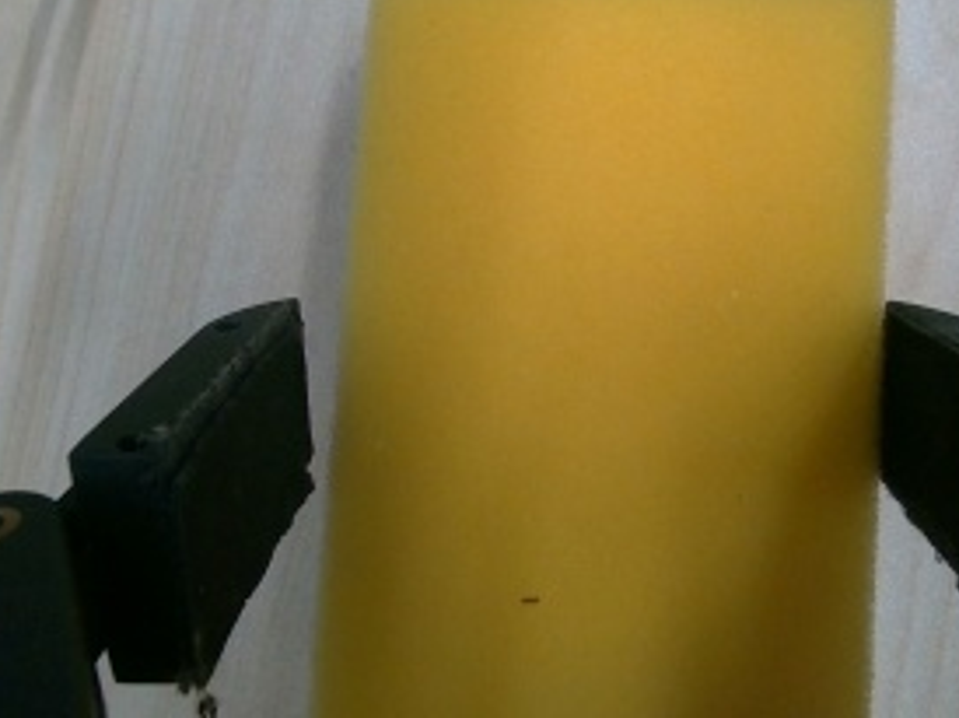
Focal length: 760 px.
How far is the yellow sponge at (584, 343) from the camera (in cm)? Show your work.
True size ≈ 5.8 cm
Edges: (349, 334), (877, 355)
Size in pixels = √((877 − 349)² + (355 − 334)²) = 528 px
Distance = focal length × true size / size in pixels = 760 × 5.8 / 528 = 8.3 cm
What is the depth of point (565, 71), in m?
0.099
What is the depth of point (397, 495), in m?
0.095
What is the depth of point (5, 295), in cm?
13.2
